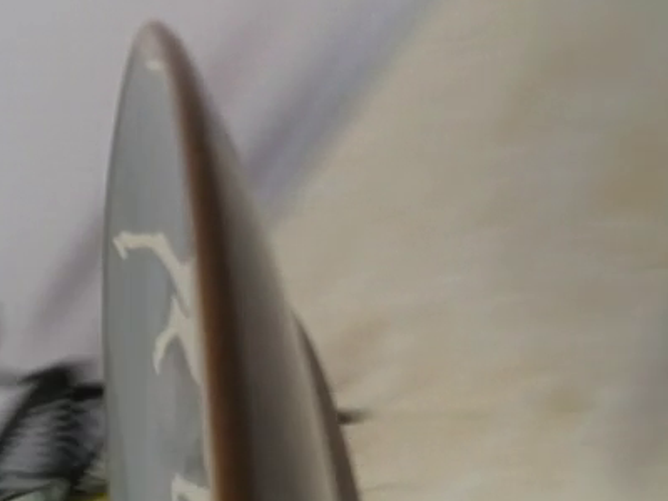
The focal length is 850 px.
Input: So how far away from us is the spot at (x=483, y=389) in this picture in centimeters? Just the number.
Output: 36
Input: From this vantage point, how far off is the spot at (x=473, y=84) in centimeters? Just the number.
Output: 40
Input: Which is the more faraway one, the spot at (x=359, y=192) or the spot at (x=493, y=116)?
Output: spot at (x=359, y=192)
